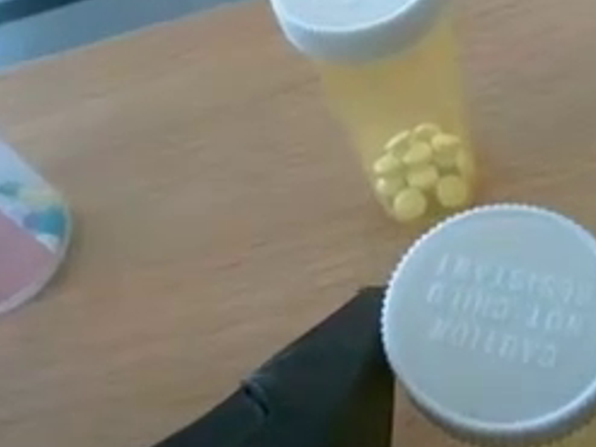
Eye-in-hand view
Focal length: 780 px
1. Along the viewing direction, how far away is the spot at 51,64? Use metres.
Seen from the camera, the spot at 51,64 lies at a depth of 0.22 m.
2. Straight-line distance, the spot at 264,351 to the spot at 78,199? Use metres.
The spot at 264,351 and the spot at 78,199 are 0.06 m apart.
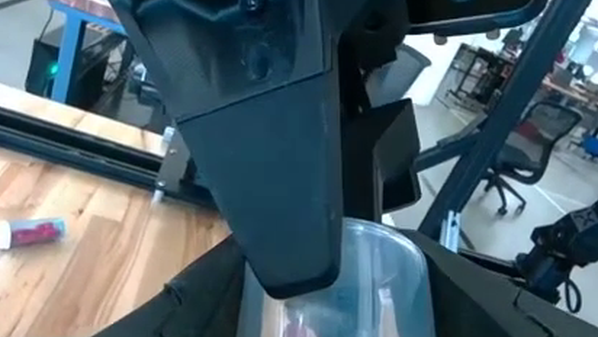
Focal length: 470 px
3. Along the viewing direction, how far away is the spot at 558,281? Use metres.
Seen from the camera, the spot at 558,281 lies at a depth of 0.80 m.
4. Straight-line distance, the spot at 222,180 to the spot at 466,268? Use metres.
The spot at 222,180 and the spot at 466,268 are 0.05 m apart.
